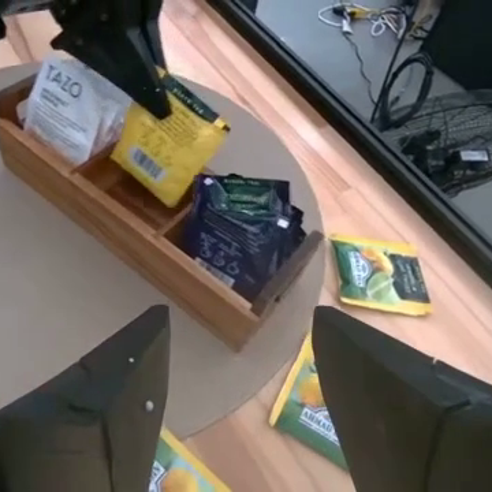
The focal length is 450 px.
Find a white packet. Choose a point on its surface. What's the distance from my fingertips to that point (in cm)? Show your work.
Where the fingertips would meet: at (249, 325), depth ~ 10.9 cm
White packet: at (77, 104), depth ~ 30.7 cm
Ahead = object depth - fingertip depth = 30.7 - 10.9 = 19.8 cm
Right of the fingertips ~ -10.0 cm
Down from the fingertips ~ -11.9 cm
Total distance = sqrt(ahead**2 + right**2 + down**2) = sqrt(19.8**2 + (-10.0)**2 + (-11.9)**2) = 25.2 cm
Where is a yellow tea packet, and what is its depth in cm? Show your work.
Position in the image: (164, 149)
Edges: (135, 177), (197, 97)
Size in pixels = sqrt((197 - 135)**2 + (177 - 97)**2) = 101 px
True size ~ 7.2 cm
Distance = focal length * true size / size in pixels = 450 * 7.2 / 101 = 32.1 cm
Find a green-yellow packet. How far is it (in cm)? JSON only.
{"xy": [179, 473], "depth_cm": 24.9}
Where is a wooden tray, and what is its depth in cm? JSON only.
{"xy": [92, 190], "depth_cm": 29.8}
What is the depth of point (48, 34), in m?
0.474
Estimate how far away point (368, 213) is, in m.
0.392
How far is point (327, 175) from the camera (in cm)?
41.2
